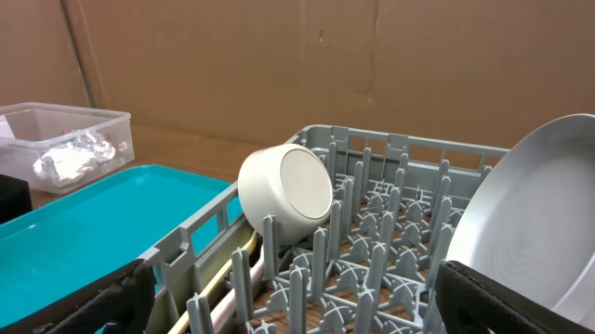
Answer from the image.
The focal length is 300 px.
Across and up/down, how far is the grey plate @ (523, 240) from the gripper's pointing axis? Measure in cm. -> right: 17.8, down: 7.9
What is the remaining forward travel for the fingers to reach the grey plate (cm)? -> 11.7
